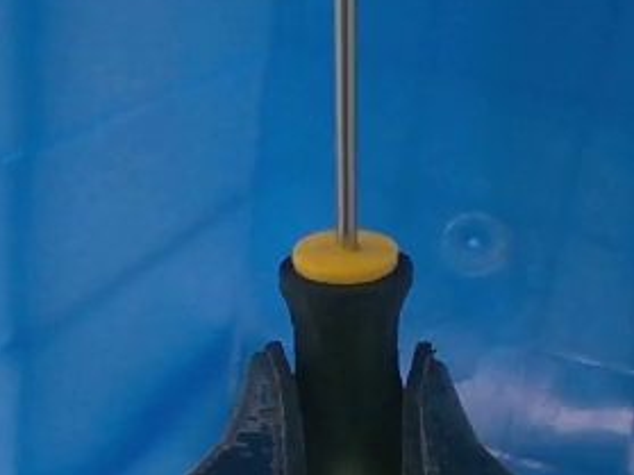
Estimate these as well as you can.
Kindly provide the distance between the screwdriver at 348,376 and point 348,382. (in centimetres) Return JSON.
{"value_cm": 0.1}
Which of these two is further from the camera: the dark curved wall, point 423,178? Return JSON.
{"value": null}
